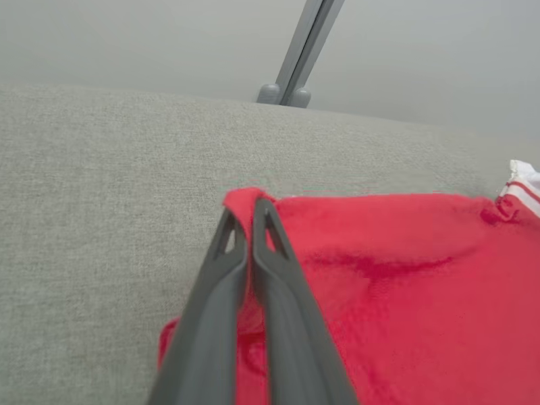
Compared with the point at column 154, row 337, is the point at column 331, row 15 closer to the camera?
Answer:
No.
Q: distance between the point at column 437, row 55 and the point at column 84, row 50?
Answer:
65.8 cm.
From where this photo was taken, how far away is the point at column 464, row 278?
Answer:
23.4 cm.
